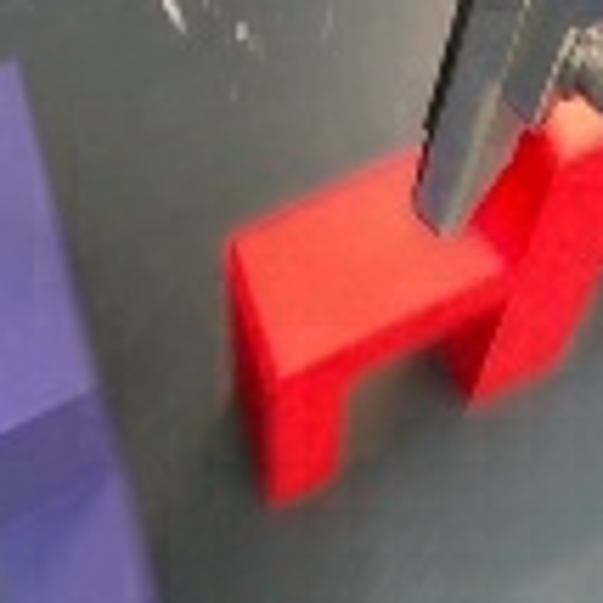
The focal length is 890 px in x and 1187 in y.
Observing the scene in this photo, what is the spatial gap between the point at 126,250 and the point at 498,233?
0.125m

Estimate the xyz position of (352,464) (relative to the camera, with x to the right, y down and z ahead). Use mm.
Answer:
(14, 35, 265)

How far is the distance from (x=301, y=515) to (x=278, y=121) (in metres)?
0.103

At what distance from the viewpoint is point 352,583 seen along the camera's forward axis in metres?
0.253

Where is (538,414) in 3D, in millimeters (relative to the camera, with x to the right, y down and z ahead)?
(68, 24, 273)

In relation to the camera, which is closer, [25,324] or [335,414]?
[25,324]

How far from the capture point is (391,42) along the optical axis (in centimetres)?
31.9

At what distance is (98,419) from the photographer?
17.1 centimetres

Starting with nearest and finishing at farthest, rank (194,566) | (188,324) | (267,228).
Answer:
1. (267,228)
2. (194,566)
3. (188,324)

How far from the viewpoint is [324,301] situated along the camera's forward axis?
207mm

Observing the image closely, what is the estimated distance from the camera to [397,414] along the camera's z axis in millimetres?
271

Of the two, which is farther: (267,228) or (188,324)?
(188,324)

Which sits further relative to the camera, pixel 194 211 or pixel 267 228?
pixel 194 211

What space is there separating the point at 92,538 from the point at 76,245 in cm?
11.6

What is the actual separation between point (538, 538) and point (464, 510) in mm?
20

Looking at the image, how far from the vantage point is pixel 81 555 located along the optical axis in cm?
18.4

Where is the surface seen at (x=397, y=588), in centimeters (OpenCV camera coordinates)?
(2.5, 5.8, 25.4)

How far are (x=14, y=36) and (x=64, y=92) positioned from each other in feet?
0.096

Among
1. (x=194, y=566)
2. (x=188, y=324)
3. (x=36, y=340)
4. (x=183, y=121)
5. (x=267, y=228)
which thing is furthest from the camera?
(x=183, y=121)

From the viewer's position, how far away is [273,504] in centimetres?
26.0

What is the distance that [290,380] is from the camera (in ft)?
0.665

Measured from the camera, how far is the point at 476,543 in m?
0.259

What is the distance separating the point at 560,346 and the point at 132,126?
148 millimetres
